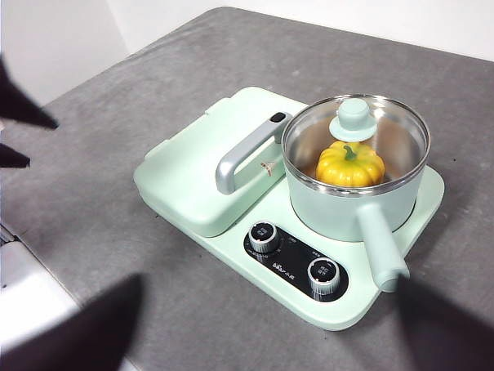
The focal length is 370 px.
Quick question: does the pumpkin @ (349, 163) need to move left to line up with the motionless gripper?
Yes
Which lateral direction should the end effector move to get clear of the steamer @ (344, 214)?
left
